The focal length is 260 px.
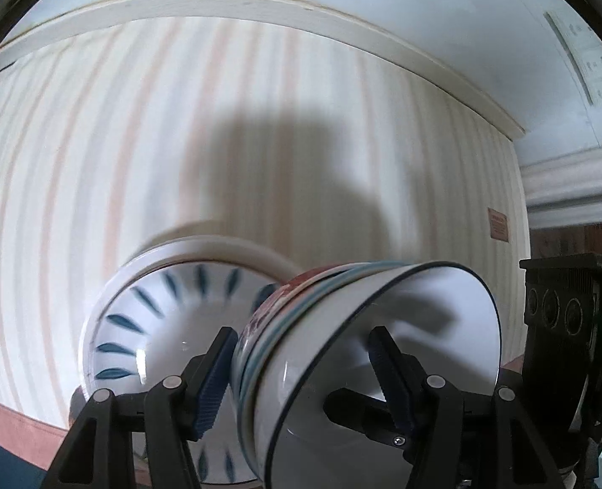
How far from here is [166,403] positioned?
0.191 ft

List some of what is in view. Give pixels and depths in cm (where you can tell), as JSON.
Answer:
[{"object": "striped wall", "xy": [174, 145], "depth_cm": 19.4}, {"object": "brown band", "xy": [18, 428]}]

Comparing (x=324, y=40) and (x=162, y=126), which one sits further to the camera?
(x=324, y=40)

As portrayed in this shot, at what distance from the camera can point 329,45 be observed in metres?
0.262

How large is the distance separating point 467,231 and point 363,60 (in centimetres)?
27.7

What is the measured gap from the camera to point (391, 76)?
0.292 meters

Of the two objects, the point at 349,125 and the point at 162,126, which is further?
the point at 349,125

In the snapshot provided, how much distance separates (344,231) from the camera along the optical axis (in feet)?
0.794

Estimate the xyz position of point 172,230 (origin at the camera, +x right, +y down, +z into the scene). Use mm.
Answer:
(-103, -13, 189)

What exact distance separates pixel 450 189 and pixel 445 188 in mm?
13

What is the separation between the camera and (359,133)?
260mm

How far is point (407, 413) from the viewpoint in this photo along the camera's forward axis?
6.3cm

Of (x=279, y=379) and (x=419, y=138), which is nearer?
(x=279, y=379)

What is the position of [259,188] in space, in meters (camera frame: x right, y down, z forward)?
(-0.036, -0.048, 0.217)

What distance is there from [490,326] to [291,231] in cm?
17.1

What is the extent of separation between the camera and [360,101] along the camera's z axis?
10.50 inches

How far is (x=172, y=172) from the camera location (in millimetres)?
192

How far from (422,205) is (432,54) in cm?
25.5
